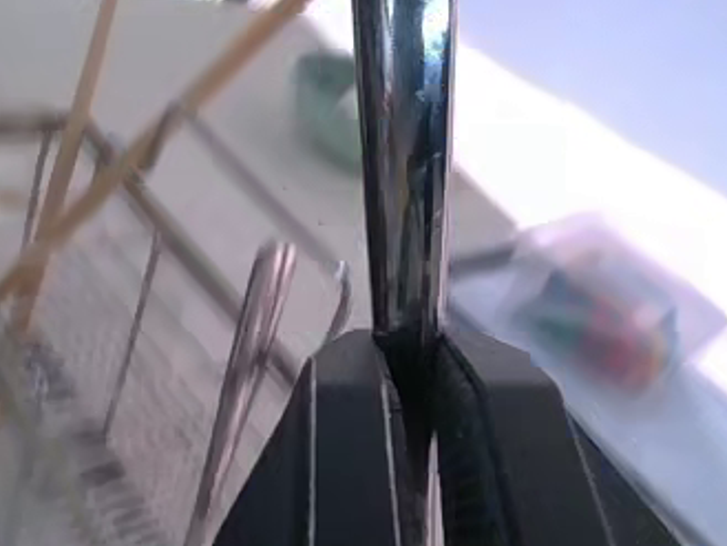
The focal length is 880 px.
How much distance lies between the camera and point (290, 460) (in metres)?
0.072

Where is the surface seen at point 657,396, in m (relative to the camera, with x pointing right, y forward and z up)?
(0.204, 0.632, -0.087)

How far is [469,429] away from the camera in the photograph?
75 millimetres

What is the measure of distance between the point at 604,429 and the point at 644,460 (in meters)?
0.029

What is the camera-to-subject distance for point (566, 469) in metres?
0.070

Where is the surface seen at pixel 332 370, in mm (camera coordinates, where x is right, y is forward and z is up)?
(-3, 83, -9)

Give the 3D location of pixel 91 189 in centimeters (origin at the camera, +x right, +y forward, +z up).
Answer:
(-8.8, 27.7, 2.7)

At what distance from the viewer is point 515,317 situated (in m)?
0.626

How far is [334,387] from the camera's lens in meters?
0.080

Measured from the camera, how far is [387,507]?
6.6cm

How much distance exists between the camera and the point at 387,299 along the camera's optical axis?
9.5cm

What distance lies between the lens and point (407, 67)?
0.090 meters

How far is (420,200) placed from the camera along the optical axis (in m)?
0.093
